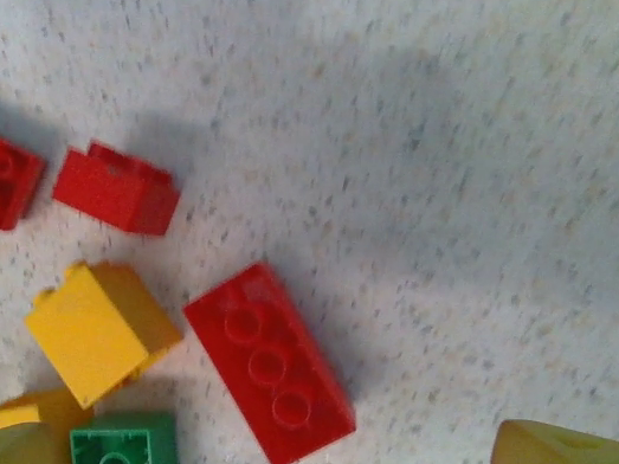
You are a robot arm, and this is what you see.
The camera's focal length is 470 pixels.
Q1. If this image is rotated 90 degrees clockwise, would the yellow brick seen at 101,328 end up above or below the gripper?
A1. above

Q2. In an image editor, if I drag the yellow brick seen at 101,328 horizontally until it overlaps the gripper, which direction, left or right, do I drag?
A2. right

